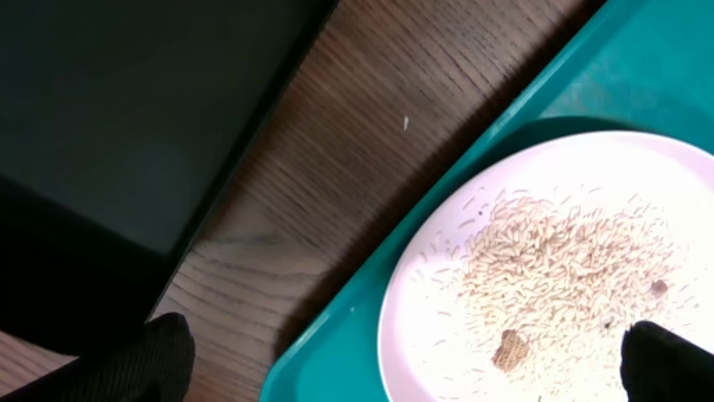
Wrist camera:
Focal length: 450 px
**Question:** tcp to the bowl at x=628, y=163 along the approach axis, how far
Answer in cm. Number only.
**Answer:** 10.2

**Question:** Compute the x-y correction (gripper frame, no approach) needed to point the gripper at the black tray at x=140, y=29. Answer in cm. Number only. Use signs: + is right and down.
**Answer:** (-10.3, -4.8)

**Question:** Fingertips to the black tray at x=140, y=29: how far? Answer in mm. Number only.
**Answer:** 156

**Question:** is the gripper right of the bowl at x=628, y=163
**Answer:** No

